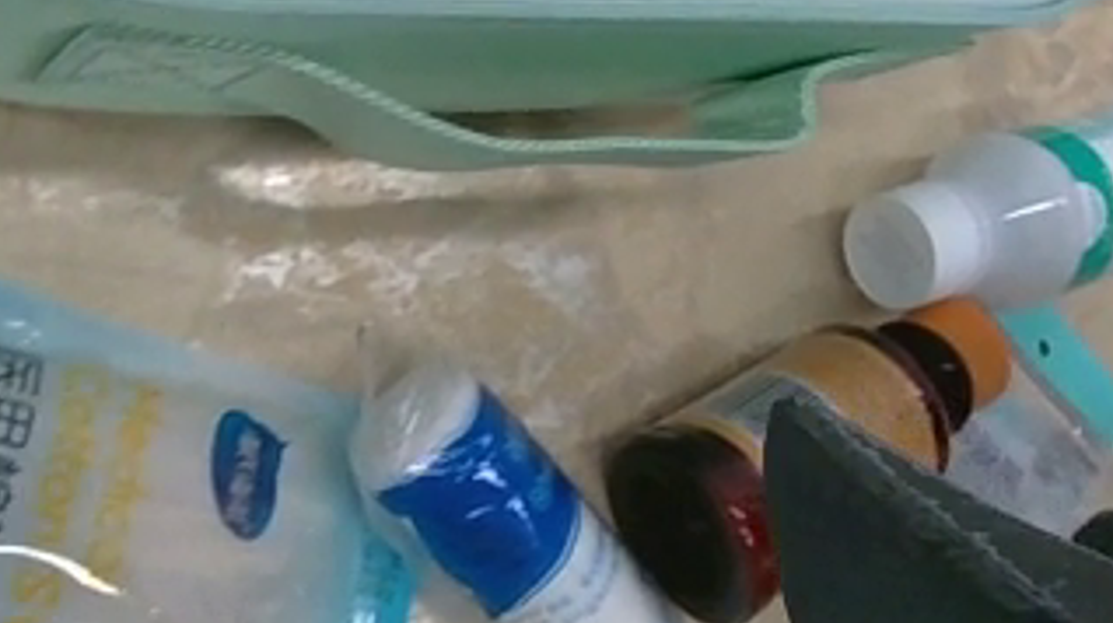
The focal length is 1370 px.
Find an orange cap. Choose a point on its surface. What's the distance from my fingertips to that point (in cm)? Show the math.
Where the fingertips would meet: pixel (363, 432), depth ≈ 14.8 cm
Orange cap: pixel (964, 320), depth ≈ 32.3 cm
Ahead = object depth - fingertip depth = 32.3 - 14.8 = 17.5 cm
Right of the fingertips ≈ 13.3 cm
Down from the fingertips ≈ 0.2 cm
Total distance = √(ahead² + right² + down²) = √(17.5² + 13.3² + 0.2²) = 22.0 cm
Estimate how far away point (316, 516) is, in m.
0.262
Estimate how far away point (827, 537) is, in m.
0.126
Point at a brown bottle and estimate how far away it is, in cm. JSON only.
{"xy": [684, 484], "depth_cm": 28.0}
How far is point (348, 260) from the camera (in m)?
0.285
